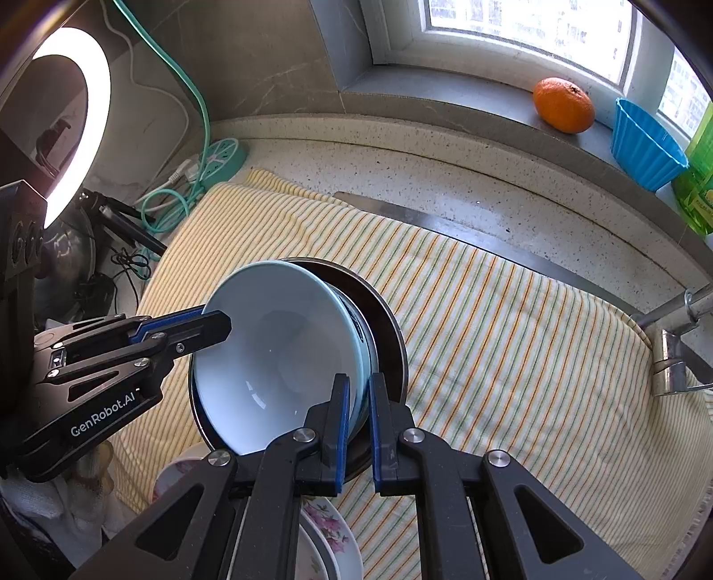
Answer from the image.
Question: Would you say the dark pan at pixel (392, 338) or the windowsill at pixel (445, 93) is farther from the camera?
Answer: The windowsill.

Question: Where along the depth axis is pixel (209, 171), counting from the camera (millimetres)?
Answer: Approx. 369 mm.

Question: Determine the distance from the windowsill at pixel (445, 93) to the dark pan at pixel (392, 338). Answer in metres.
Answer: Approx. 0.308 m.

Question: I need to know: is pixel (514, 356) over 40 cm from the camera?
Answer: No.

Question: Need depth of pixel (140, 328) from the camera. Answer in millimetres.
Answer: Approx. 120 mm.

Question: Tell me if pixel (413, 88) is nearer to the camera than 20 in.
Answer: Yes.

